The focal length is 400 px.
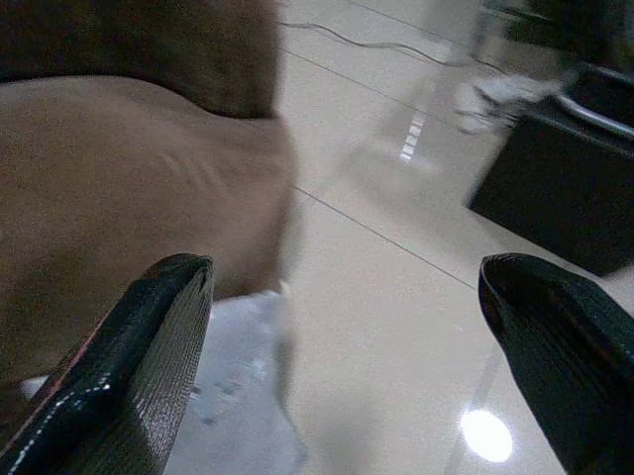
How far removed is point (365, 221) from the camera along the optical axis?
997mm

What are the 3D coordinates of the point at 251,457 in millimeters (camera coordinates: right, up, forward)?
(-83, -289, 513)

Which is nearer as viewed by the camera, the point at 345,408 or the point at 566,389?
the point at 566,389

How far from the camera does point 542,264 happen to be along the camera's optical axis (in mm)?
82

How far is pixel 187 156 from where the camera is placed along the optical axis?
57.0cm

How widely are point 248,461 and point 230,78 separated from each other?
532 millimetres

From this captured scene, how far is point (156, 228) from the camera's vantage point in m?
0.492

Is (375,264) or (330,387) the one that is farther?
(375,264)

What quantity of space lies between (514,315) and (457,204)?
3.344ft

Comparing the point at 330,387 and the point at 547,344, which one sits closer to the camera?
the point at 547,344

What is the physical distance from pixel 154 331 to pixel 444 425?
77.7 cm

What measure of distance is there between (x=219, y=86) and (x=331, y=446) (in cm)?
62.2

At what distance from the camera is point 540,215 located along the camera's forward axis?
3.037ft

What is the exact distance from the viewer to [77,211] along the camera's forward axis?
488mm

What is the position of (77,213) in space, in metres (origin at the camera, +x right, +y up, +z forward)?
(-0.288, 0.022, 0.487)

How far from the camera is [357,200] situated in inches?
40.90

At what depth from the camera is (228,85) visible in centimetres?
61.4
